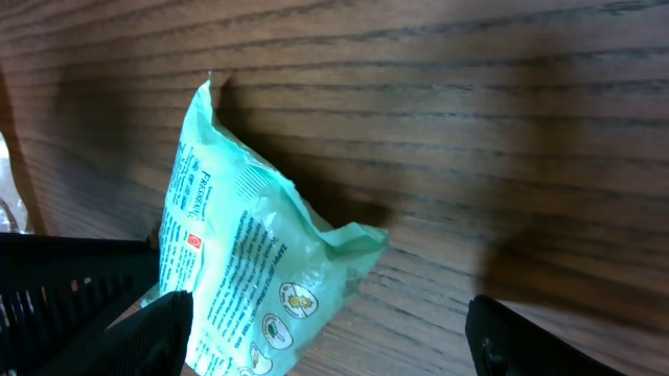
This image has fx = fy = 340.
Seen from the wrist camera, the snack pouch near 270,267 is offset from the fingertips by 2.0 cm left.
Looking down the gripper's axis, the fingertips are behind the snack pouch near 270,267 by 1.8 cm.
